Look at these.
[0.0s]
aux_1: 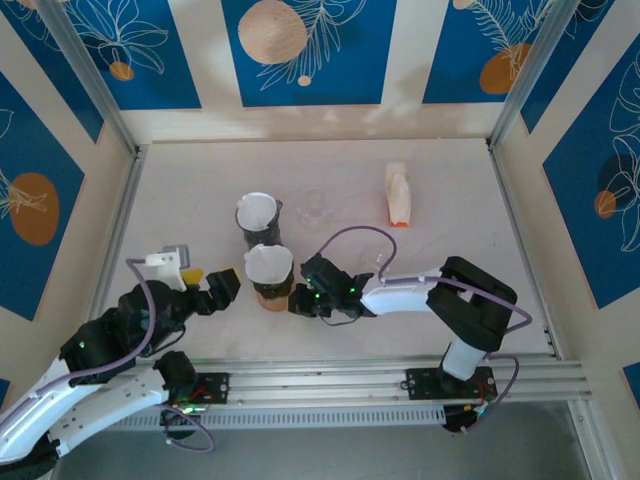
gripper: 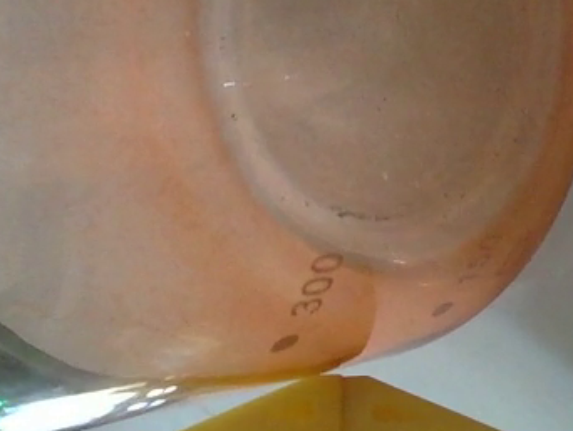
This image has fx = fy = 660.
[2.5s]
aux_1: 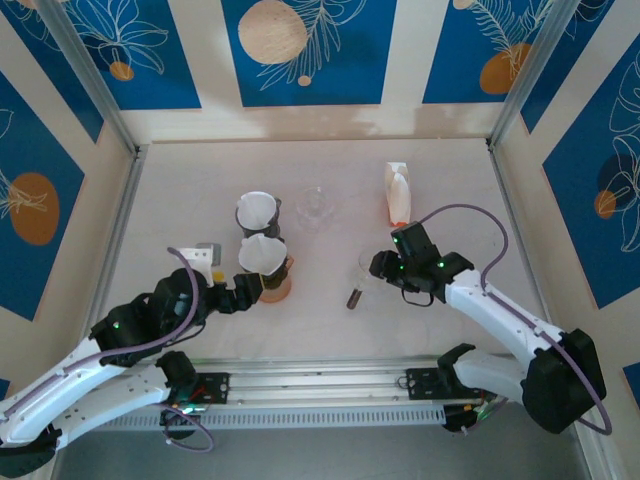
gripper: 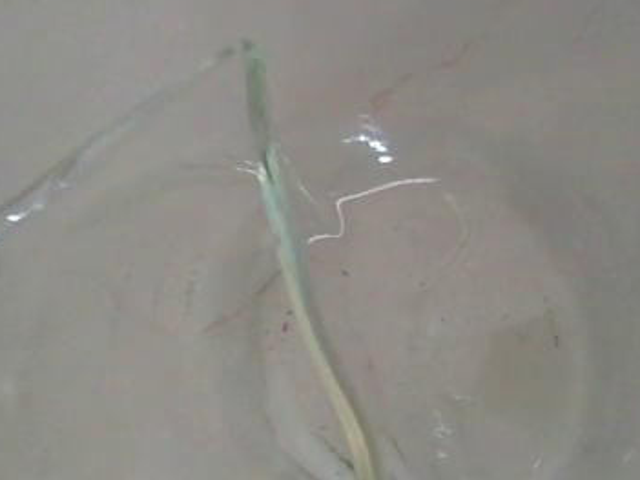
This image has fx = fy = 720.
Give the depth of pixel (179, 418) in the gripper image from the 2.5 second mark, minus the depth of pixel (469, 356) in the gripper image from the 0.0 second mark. 4.0 in
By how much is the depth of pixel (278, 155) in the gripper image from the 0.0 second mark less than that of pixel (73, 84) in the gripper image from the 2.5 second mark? 3.9 in
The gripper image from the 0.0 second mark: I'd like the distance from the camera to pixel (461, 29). about 4.1 in
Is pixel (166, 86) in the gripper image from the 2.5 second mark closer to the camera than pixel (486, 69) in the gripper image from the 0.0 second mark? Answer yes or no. no
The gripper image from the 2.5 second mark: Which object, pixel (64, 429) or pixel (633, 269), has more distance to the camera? pixel (64, 429)
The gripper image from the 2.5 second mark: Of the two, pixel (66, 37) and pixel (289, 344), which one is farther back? pixel (66, 37)
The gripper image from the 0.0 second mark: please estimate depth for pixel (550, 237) about 3.8 in
